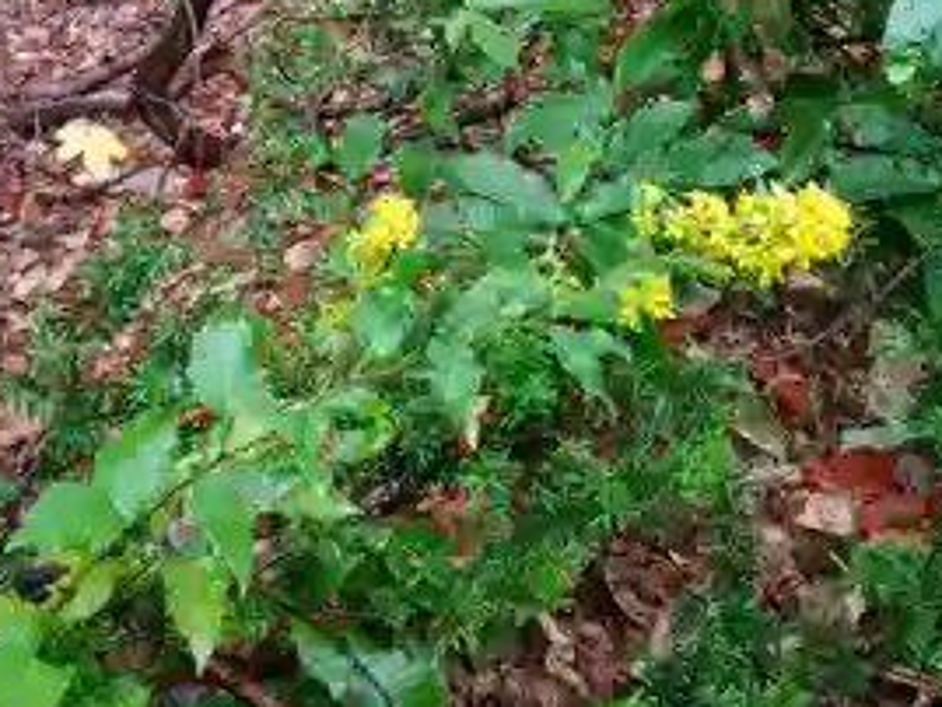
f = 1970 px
3 cm: is the yellow flower cluster at x=751, y=229 wider than that?
1: Yes 2: No
1
Please, the length of the yellow flower cluster at x=751, y=229?
1: 10.6 cm 2: 5.0 cm
1
What's the depth of the yellow flower cluster at x=751, y=229 in this frame?
1: 149.8 cm 2: 347.0 cm 3: 228.0 cm 4: 98.4 cm
4
